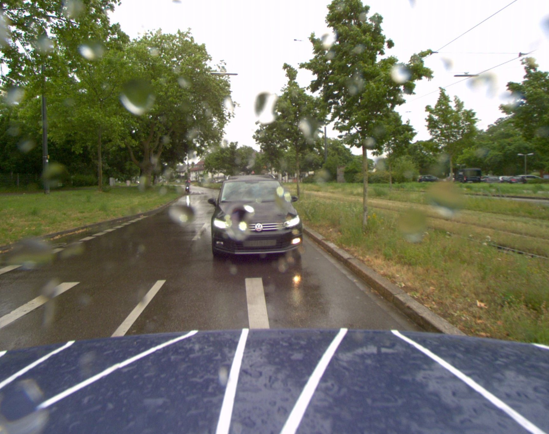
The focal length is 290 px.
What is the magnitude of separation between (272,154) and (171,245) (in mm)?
14605

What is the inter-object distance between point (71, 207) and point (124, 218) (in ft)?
11.0

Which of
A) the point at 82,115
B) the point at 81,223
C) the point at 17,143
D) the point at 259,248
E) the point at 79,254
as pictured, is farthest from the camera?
the point at 17,143

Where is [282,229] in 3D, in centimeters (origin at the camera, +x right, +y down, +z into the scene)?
(9, 21, 534)

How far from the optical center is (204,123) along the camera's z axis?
26.3 metres

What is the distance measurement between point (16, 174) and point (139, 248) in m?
24.0

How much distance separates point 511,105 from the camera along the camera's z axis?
13.9m

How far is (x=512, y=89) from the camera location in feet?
42.3

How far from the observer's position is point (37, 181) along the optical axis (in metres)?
23.8

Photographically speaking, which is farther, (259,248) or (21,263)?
(21,263)

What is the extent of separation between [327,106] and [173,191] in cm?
2669

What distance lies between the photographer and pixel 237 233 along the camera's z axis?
5289mm

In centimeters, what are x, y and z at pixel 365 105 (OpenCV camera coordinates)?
(194, -244, 633)

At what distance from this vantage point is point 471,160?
74.1 m

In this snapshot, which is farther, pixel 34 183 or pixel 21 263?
pixel 34 183

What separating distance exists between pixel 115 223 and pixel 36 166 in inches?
789

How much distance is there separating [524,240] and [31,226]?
13.8m

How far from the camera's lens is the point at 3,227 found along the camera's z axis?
8000 mm

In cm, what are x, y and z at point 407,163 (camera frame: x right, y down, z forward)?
(1807, -754, 4183)

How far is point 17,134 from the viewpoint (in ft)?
65.7

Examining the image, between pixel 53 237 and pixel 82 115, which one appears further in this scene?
pixel 82 115

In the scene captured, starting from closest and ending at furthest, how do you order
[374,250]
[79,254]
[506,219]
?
[374,250] → [79,254] → [506,219]

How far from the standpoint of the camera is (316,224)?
8.22 m
